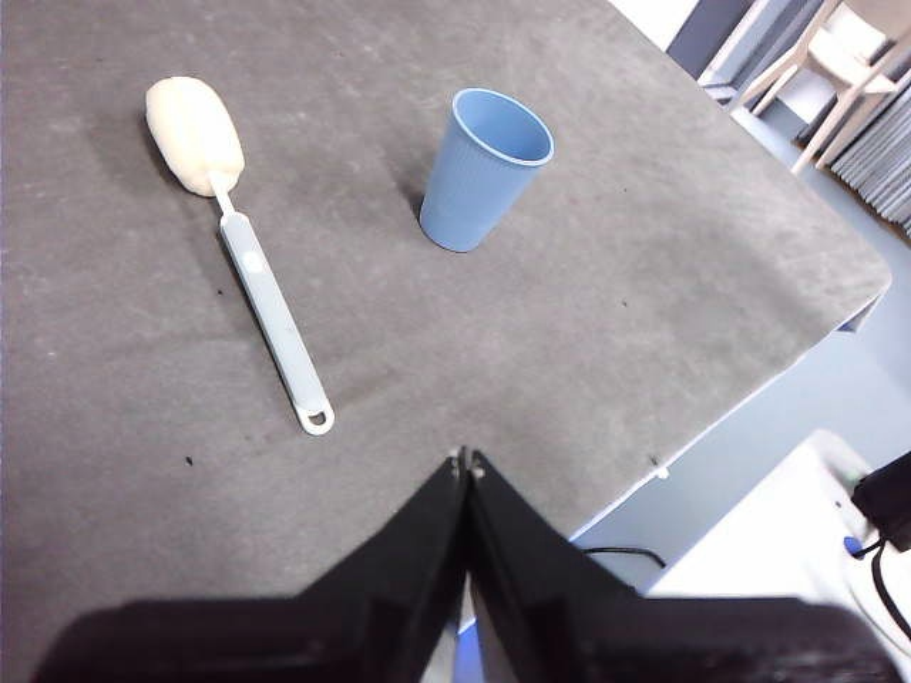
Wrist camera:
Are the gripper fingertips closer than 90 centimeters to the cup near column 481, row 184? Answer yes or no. Yes.
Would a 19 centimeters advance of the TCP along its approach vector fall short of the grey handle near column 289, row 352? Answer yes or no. Yes.
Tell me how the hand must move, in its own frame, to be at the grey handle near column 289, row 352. Left: 10.8 centimeters / down: 7.2 centimeters / forward: 25.2 centimeters.
